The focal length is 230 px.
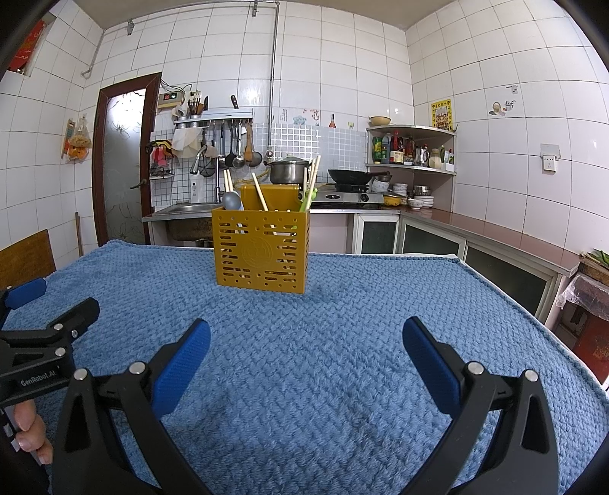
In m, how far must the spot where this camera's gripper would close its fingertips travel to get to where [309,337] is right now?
0.15

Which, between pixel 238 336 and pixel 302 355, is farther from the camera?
pixel 238 336

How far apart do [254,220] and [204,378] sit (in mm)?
231

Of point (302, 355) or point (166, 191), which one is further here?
point (166, 191)

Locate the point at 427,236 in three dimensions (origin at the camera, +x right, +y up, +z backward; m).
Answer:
(0.681, 0.078, -1.182)

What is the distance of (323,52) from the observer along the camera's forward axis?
1.47m

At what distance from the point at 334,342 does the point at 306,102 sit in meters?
1.85

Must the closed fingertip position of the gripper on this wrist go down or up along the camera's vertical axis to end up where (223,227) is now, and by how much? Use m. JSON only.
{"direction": "up", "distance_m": 0.073}

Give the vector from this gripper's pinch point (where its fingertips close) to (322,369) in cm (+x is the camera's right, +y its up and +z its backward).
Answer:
(1.7, -8.4, -8.7)

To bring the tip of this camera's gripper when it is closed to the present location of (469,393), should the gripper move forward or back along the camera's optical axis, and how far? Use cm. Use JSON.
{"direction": "back", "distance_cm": 8.2}

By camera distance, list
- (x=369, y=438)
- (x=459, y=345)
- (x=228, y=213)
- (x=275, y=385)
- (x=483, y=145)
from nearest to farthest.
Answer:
(x=369, y=438)
(x=275, y=385)
(x=459, y=345)
(x=228, y=213)
(x=483, y=145)

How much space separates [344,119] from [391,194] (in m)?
0.74

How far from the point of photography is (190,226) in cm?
118.9

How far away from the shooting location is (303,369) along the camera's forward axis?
215 mm

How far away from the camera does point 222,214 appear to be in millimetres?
347

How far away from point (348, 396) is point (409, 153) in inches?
77.57

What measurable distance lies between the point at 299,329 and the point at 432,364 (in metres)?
0.22

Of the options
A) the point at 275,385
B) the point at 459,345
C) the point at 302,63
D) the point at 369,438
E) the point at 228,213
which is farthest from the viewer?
the point at 302,63

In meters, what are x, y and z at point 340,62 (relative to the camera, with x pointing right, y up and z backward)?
(0.303, 1.627, -1.532)

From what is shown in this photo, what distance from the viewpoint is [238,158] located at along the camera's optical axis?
1.47 metres

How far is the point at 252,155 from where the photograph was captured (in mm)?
1542

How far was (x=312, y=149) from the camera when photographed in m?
1.72

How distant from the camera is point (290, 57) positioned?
4.703ft

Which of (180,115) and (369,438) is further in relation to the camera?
(180,115)

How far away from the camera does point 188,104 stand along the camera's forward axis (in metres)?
1.32

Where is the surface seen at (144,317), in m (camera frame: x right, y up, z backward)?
(-0.228, -0.096, -0.266)

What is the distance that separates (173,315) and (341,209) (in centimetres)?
112.1
